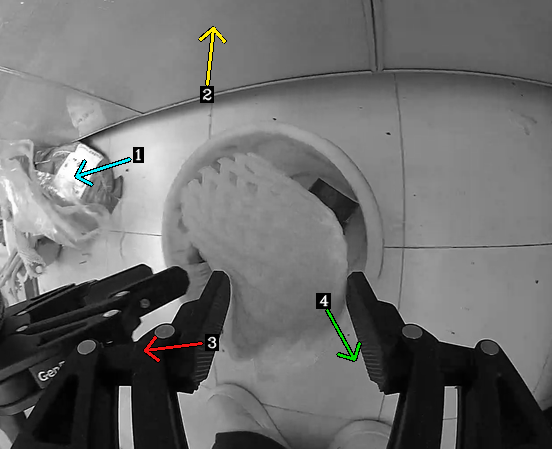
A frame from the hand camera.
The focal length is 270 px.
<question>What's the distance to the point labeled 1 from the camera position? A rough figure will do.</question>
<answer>40 cm.</answer>
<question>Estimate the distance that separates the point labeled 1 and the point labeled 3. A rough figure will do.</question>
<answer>49 cm.</answer>
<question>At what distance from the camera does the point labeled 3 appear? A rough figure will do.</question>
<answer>7 cm.</answer>
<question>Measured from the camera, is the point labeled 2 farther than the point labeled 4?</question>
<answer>No.</answer>
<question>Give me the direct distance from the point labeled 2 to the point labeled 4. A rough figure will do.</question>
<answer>41 cm.</answer>
